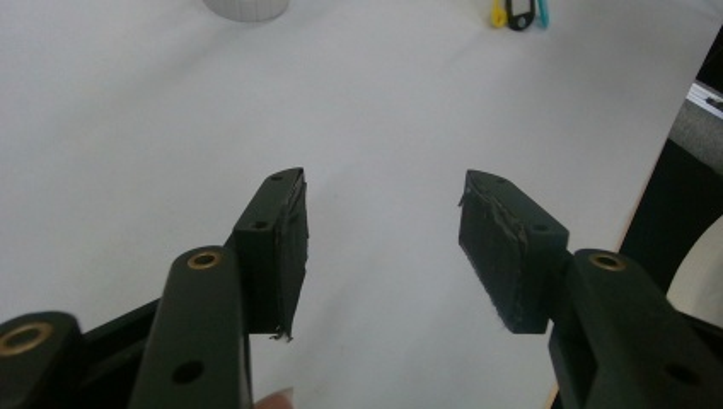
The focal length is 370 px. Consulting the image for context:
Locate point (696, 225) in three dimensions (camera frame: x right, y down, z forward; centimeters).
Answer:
(29.1, 1.8, 31.9)

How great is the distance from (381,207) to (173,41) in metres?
0.164

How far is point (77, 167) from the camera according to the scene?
0.587ft

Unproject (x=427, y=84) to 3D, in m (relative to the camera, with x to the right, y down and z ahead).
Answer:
(0.043, -0.080, 0.245)

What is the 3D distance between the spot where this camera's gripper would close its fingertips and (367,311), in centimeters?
8.4

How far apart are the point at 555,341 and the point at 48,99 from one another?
250 mm

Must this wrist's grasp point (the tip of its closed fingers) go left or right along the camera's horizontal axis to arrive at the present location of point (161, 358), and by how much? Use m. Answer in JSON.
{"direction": "left", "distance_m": 0.034}

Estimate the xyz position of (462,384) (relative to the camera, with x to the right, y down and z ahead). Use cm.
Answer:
(4.5, 8.0, 16.4)

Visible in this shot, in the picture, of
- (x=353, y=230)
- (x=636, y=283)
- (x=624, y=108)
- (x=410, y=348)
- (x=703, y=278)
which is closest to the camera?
(x=636, y=283)

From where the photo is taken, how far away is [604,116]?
0.260m

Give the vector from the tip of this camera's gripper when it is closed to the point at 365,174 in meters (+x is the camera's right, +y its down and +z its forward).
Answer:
(-0.002, -0.012, 0.098)

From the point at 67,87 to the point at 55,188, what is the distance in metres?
0.063

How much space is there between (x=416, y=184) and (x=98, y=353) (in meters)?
0.167

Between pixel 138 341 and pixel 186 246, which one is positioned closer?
pixel 138 341

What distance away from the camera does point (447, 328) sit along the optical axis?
17.5 cm

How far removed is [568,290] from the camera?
0.240 ft

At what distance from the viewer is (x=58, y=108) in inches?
7.55

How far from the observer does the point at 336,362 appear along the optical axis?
160 mm

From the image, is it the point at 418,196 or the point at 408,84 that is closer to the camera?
the point at 418,196

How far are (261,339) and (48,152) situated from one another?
5.53 inches

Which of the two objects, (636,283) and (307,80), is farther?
(307,80)

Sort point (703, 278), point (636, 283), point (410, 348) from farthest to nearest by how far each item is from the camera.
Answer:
point (703, 278) → point (410, 348) → point (636, 283)

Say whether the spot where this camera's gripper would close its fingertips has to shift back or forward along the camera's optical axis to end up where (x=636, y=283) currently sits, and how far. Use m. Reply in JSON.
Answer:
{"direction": "back", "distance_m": 0.041}

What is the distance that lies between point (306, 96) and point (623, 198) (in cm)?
20.6

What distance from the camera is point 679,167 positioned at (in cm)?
34.8

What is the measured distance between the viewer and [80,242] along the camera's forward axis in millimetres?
164

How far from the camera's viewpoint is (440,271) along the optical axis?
0.613 feet
